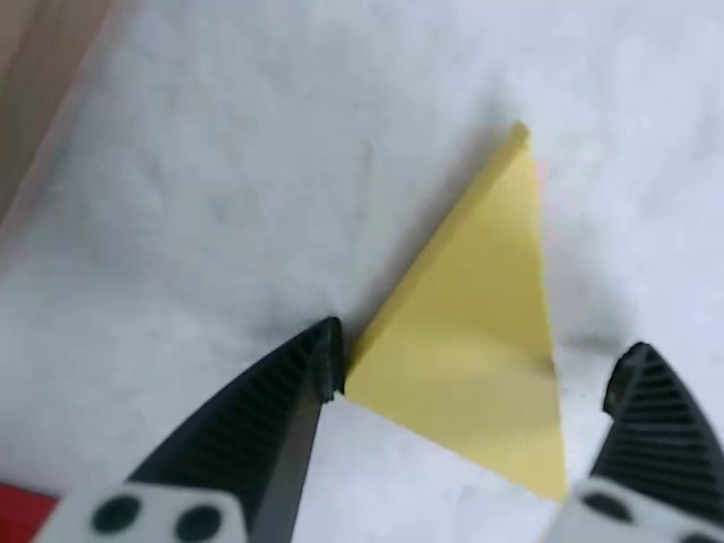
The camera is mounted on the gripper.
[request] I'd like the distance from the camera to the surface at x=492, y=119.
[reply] 9.4 cm
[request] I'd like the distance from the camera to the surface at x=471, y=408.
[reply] 12.0 cm
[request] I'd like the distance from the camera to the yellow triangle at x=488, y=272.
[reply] 10.4 cm
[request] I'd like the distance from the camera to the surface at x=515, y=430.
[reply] 12.3 cm
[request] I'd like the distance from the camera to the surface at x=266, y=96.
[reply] 9.5 cm
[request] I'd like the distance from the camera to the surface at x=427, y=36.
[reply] 8.9 cm
